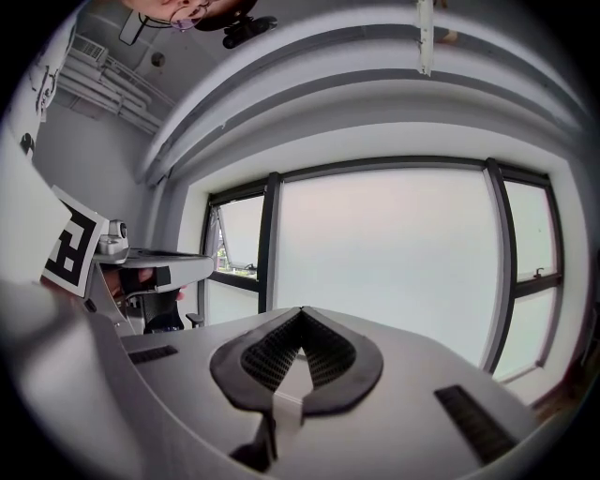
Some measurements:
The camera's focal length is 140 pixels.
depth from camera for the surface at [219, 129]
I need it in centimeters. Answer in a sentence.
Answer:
The depth is 85.2 cm.
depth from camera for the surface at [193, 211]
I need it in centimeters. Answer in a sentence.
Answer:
The depth is 127.1 cm.
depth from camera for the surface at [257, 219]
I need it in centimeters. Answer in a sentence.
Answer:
The depth is 125.9 cm.
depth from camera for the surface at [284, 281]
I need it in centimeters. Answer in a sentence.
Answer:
The depth is 99.7 cm.
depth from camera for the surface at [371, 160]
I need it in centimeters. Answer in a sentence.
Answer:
The depth is 81.3 cm.
